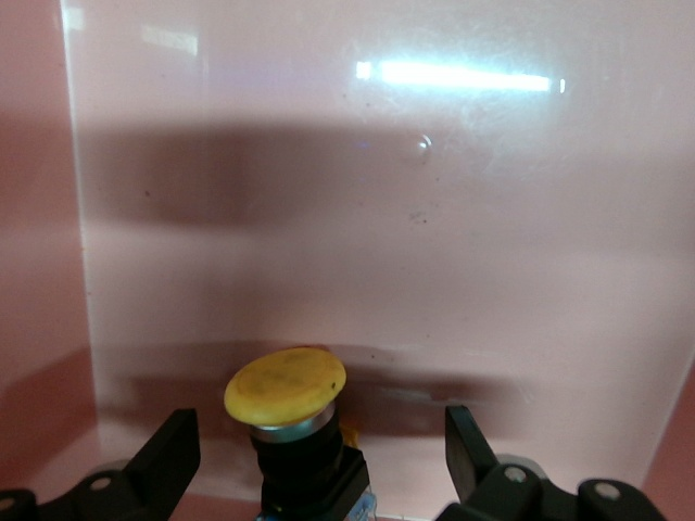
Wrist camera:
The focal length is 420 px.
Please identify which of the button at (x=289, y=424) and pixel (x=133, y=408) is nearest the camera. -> The button at (x=289, y=424) is closer to the camera.
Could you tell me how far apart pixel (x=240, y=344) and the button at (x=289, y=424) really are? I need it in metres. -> About 0.042 m, straight-line.
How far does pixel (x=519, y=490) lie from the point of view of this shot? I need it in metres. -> 0.098 m.
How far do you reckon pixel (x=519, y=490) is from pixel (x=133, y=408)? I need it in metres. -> ~0.143 m
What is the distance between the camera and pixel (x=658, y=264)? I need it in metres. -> About 0.136 m.
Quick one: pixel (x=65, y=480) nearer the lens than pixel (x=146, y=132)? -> no
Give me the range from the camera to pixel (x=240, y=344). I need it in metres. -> That's 0.154 m.
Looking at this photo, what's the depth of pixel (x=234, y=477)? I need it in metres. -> About 0.173 m.
